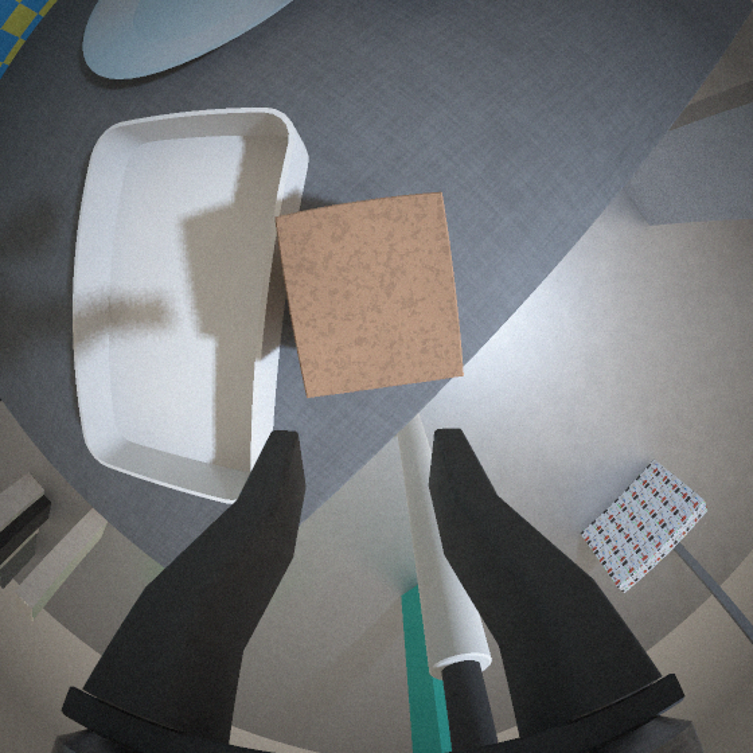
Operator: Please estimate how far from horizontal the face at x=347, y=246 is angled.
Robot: 0 degrees.
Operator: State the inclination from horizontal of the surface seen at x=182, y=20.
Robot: 0 degrees.
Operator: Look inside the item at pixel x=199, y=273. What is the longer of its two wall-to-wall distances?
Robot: 272 mm.
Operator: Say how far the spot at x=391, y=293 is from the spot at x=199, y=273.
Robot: 170 mm.
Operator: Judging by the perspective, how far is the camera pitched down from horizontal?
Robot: 74 degrees.
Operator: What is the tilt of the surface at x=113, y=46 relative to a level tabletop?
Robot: 23 degrees.
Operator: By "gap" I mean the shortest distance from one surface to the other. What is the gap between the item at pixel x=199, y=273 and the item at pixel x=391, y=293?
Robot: 13 mm.
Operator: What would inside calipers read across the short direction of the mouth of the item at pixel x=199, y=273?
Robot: 162 mm.
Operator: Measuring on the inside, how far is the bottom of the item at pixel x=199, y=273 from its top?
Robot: 43 mm.
